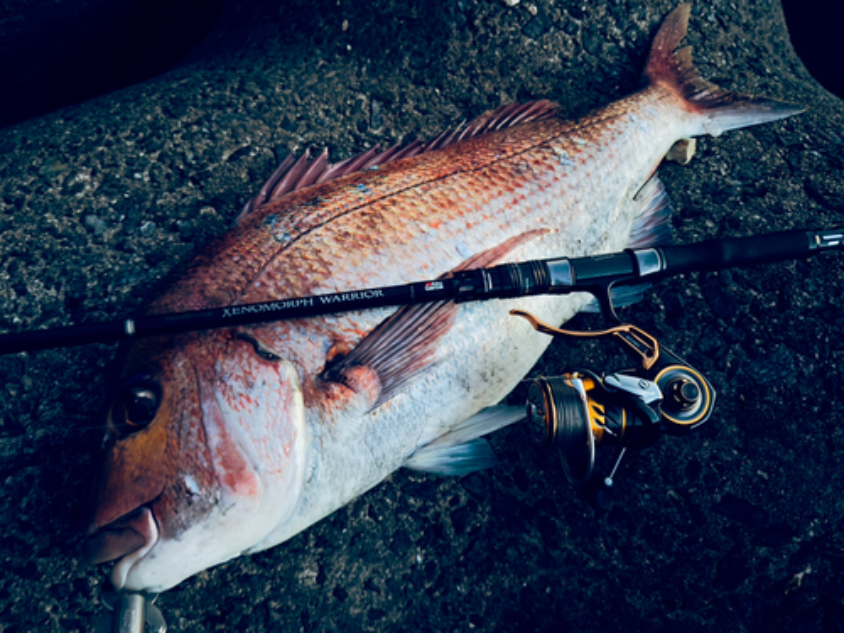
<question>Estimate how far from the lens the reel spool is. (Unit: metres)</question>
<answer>0.325 m</answer>
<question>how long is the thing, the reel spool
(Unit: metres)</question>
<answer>0.061 m</answer>
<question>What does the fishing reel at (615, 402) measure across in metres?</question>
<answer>0.103 m</answer>
